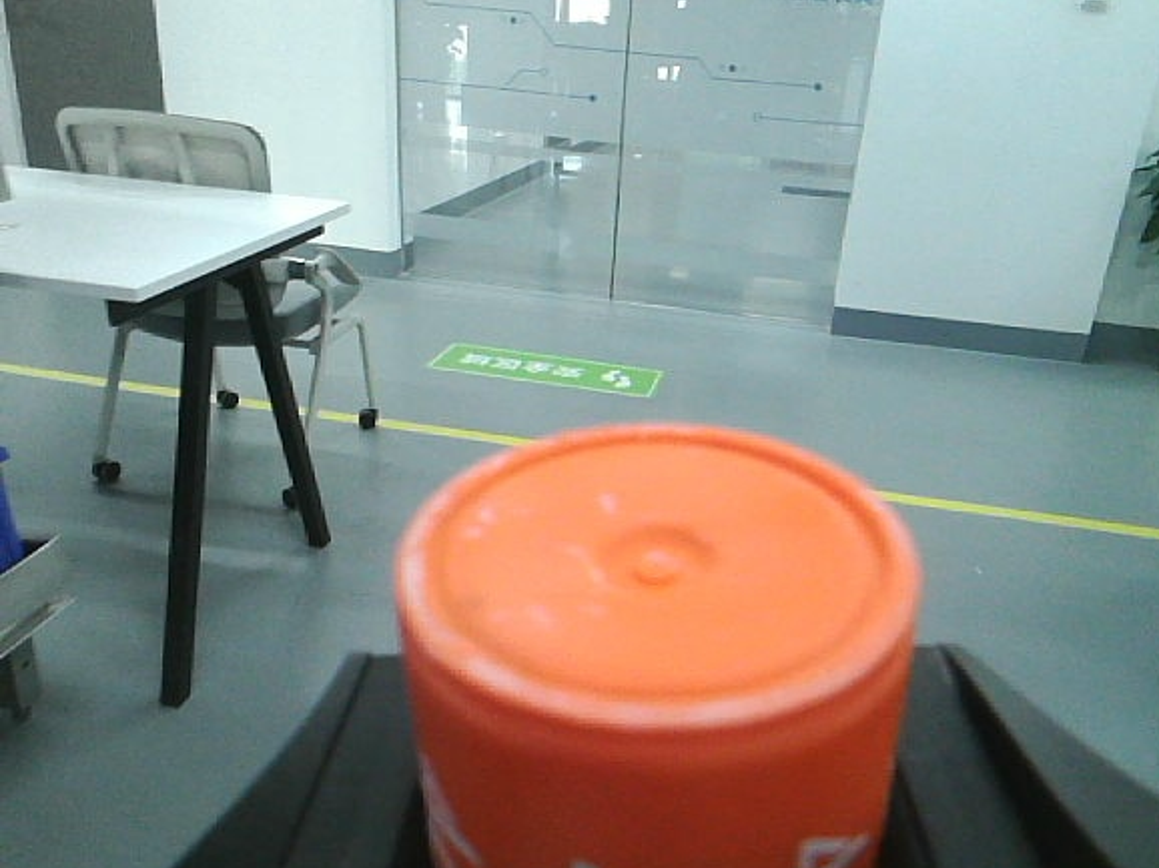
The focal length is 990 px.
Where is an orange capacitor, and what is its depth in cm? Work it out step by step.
Location: (660, 660)
Opposite edges: (410, 691), (907, 691)
Apparent size = 907 - 410 = 497 px
Actual size ≈ 3.8 cm
Depth = focal length × actual size / apparent size = 990 × 3.8 / 497 = 7.6 cm
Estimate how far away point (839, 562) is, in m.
0.082
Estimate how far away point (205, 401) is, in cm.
160.8
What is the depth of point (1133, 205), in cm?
369.3
